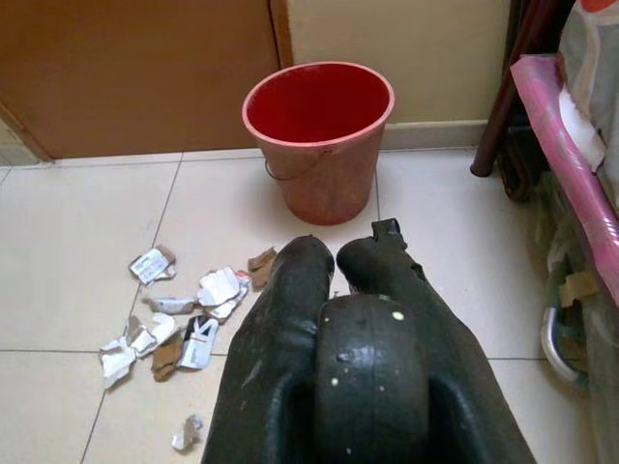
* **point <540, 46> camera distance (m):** 0.704
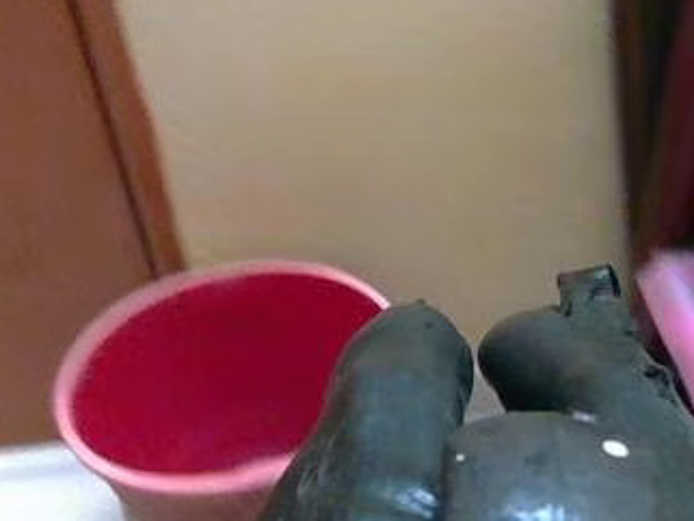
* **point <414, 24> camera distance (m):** 0.783
